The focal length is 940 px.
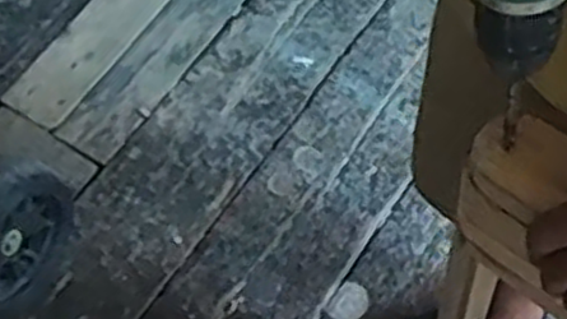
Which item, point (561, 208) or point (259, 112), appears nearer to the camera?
point (561, 208)

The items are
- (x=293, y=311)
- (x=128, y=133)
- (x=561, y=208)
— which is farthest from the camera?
(x=128, y=133)

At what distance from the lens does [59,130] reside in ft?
4.640

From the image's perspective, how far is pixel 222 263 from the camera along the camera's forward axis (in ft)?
4.225

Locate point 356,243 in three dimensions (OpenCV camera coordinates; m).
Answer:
(0.100, 0.115, 1.292)

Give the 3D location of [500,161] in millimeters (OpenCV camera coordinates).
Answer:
(117, 1, 502)

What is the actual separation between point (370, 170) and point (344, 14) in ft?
0.934

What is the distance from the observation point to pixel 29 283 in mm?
1259

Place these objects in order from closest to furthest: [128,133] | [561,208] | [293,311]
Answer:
[561,208]
[293,311]
[128,133]

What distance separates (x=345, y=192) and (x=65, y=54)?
19.98 inches

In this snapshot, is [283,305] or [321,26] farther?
[321,26]

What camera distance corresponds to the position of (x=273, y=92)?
4.683 feet

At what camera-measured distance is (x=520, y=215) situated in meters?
0.500

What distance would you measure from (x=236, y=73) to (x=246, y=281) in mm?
342

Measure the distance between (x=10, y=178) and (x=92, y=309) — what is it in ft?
0.788

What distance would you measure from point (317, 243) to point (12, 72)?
563 millimetres

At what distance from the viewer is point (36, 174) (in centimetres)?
114.9

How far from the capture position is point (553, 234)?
1.531 ft

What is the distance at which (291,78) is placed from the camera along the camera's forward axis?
143.8cm

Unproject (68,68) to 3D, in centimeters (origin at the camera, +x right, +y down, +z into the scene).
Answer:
(-33.3, -14.1, 148.2)

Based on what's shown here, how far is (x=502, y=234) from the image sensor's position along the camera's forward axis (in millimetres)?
523

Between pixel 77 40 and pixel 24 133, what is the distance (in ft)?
0.614

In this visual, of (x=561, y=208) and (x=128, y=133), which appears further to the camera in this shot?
(x=128, y=133)
